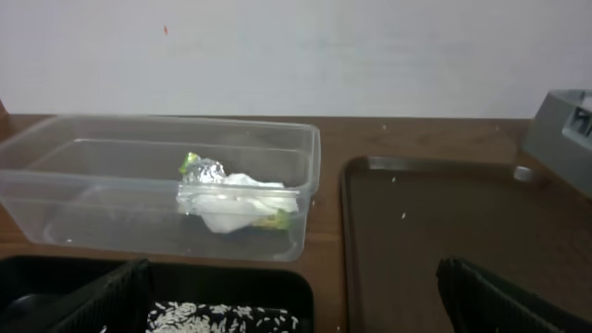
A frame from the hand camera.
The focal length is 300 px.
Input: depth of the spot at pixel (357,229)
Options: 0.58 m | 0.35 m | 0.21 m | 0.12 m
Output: 0.35 m
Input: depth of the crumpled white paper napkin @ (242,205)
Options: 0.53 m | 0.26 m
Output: 0.26 m
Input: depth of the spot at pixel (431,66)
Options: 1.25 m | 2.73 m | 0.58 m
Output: 0.58 m
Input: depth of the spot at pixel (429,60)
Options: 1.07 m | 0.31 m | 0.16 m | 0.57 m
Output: 0.57 m
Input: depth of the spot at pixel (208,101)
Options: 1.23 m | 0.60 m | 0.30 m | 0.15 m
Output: 0.60 m
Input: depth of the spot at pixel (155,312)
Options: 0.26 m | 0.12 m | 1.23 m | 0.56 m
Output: 0.26 m
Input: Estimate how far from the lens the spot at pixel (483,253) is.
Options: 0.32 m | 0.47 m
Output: 0.32 m
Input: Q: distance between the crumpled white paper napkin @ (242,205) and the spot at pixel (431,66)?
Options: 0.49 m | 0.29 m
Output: 0.49 m
